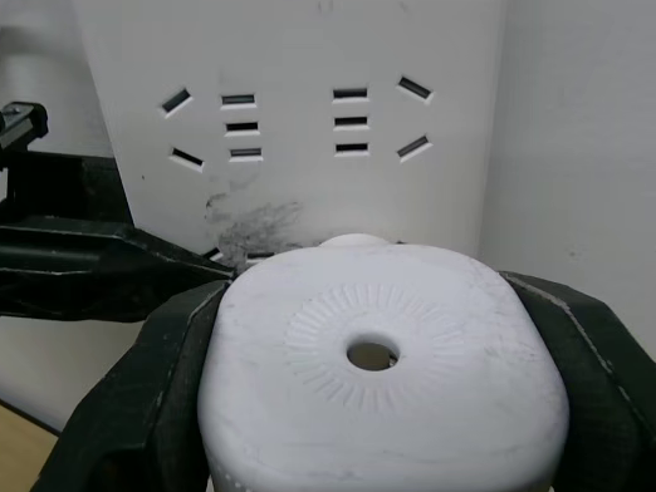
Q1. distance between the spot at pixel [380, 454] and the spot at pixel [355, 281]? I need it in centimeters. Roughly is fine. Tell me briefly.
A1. ~3 centimeters

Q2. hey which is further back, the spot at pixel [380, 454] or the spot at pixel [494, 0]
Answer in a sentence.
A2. The spot at pixel [494, 0], it's more distant.

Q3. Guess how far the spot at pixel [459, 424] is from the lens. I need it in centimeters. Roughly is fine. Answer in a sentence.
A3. It's roughly 7 centimeters from the lens.

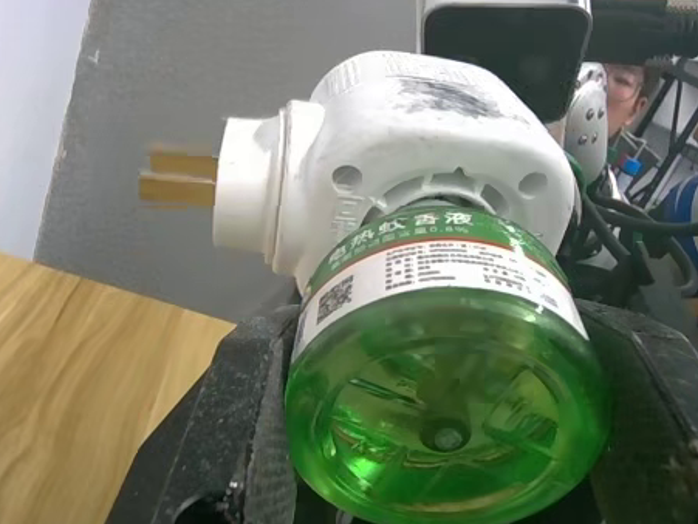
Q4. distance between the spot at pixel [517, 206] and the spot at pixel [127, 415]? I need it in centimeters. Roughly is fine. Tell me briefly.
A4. ~42 centimeters

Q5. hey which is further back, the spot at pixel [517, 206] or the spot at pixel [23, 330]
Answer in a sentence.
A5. The spot at pixel [23, 330], it's more distant.

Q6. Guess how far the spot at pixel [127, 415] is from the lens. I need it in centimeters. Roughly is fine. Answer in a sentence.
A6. It's roughly 46 centimeters from the lens.

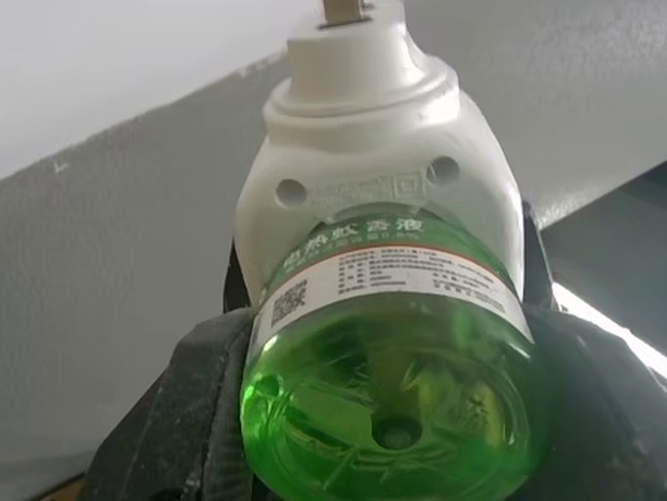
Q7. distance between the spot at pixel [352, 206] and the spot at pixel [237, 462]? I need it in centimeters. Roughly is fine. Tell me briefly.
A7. ~5 centimeters

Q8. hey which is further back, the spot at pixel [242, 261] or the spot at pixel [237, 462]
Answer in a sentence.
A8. The spot at pixel [242, 261], it's more distant.

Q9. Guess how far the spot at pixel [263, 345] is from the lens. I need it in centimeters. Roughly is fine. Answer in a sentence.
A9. It's roughly 8 centimeters from the lens.

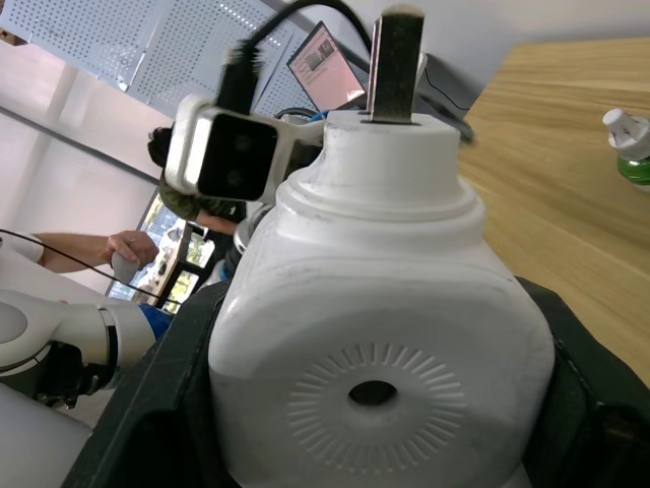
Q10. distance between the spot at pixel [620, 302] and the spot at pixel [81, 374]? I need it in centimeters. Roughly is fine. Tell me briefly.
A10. ~42 centimeters

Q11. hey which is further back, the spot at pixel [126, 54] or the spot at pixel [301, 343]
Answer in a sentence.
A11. The spot at pixel [126, 54], it's more distant.

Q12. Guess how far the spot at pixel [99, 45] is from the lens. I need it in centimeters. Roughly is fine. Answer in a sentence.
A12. It's roughly 106 centimeters from the lens.

